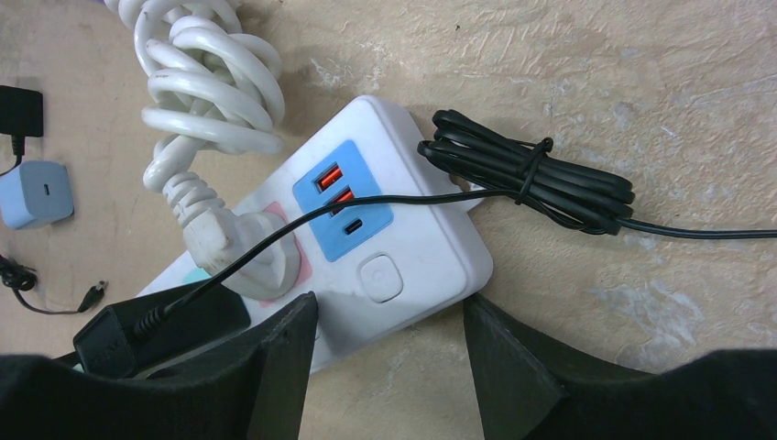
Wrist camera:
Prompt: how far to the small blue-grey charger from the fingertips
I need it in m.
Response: 0.283 m

